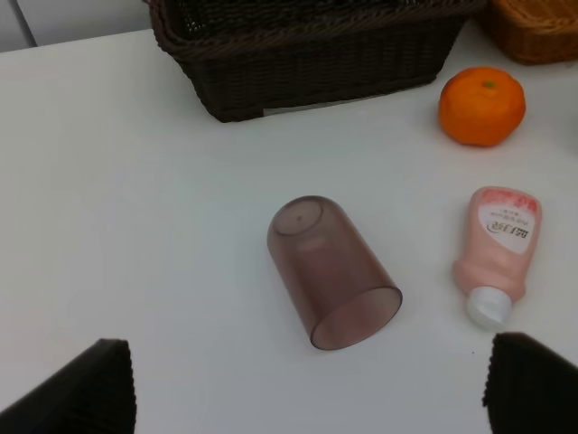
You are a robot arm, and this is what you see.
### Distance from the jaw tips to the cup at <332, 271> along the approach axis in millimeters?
190 millimeters

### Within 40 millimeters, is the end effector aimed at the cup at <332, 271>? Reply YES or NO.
NO

